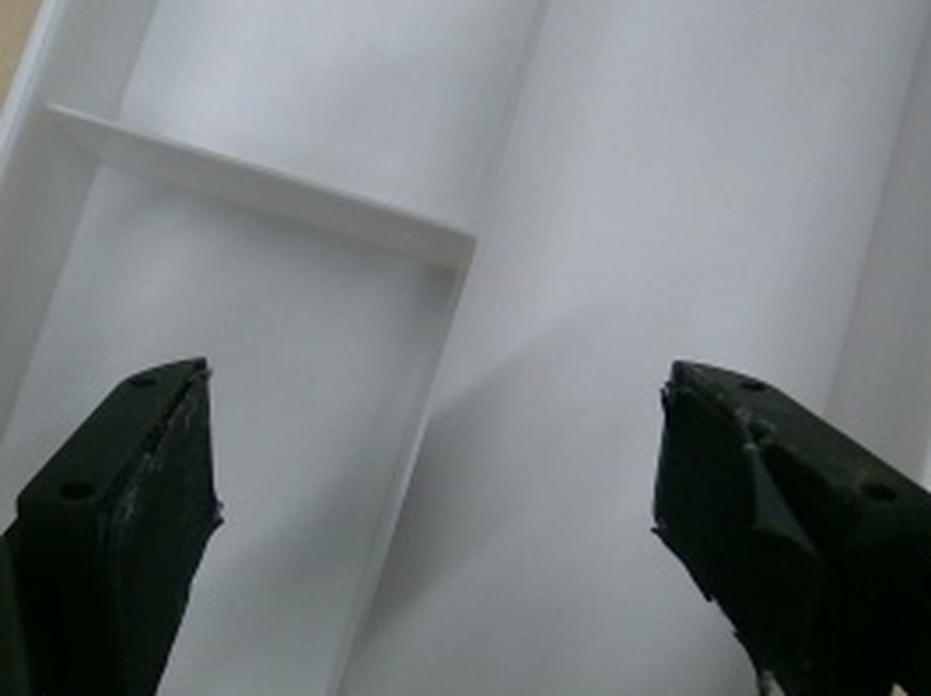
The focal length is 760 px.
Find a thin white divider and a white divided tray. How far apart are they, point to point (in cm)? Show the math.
Thin white divider: at (264, 190), depth ≈ 13.8 cm
White divided tray: at (600, 166), depth ≈ 15.5 cm
Offset across the image ≈ 6.7 cm
Depth offset = 15.5 − 13.8 = 1.7 cm
Distance = √(offset across the image² + depth offset²) = √(6.7² + 1.7²) = 6.9 cm
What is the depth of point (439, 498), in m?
0.150
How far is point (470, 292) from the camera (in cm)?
15.3
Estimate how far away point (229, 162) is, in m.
0.128
